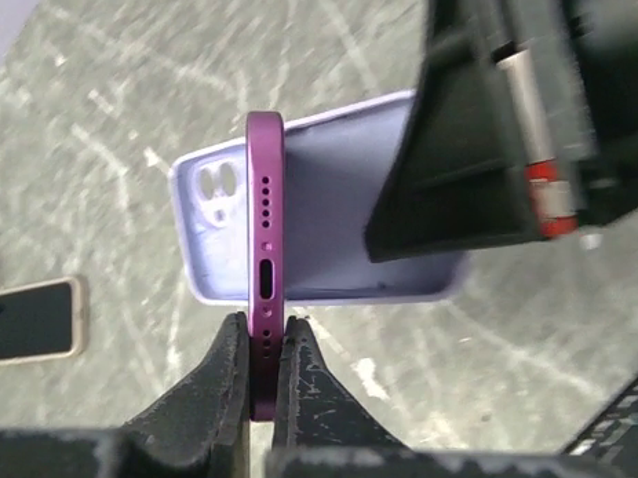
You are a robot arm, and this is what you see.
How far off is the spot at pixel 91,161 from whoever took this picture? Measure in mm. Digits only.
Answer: 599
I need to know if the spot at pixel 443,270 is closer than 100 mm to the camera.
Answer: no
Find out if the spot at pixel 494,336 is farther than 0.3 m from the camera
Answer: yes
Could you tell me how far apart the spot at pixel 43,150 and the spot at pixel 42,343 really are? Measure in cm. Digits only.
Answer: 21.0
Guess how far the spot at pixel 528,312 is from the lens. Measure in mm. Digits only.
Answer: 395
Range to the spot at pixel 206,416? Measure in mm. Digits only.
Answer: 83
